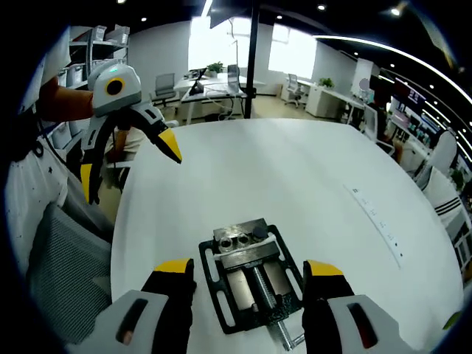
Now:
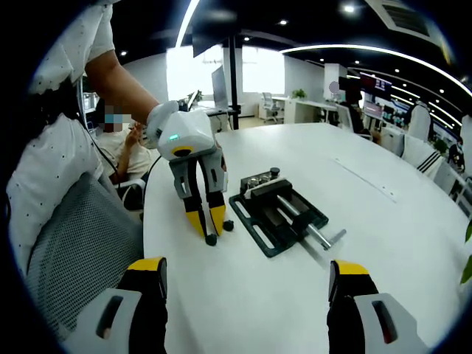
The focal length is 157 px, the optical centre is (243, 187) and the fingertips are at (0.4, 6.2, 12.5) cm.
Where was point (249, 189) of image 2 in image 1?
[219, 251]
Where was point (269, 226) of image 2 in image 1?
[234, 303]
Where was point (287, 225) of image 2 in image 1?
[252, 312]
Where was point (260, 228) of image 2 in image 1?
[226, 297]
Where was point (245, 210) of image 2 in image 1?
[215, 266]
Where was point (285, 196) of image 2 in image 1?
[264, 266]
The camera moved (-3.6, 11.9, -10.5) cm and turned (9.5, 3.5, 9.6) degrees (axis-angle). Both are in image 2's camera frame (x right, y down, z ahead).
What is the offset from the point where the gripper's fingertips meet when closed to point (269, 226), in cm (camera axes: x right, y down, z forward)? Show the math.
Match in image 1: (234, 303)
Lens distortion: too large to triangulate
Depth: about 24.7 cm
Right of the camera: about 4.3 cm
Down from the camera: about 6.5 cm
Offset = (right, down, depth) - fingertips = (4.3, 6.5, 24.7) - (0.4, 6.2, 12.5) = (3.9, 0.3, 12.2) cm
Between the fingers? no
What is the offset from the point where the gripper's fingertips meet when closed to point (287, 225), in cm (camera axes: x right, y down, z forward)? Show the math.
Match in image 1: (252, 312)
Lens distortion: too large to triangulate
Depth: about 23.5 cm
Right of the camera: about 7.0 cm
Down from the camera: about 6.0 cm
Offset = (right, down, depth) - fingertips = (7.0, 6.0, 23.5) - (0.4, 6.2, 12.5) = (6.6, -0.2, 11.0) cm
Between the fingers? no
